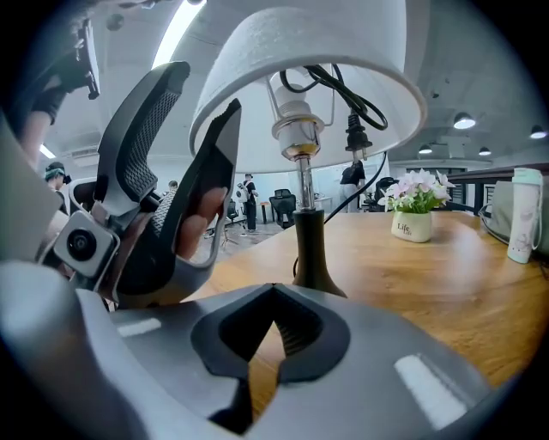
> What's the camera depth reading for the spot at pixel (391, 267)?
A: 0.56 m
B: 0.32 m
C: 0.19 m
C
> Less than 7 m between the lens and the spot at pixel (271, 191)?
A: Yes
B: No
A
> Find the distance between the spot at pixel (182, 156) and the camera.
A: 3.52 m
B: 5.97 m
A
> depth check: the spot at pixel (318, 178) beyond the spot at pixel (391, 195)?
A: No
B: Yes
B
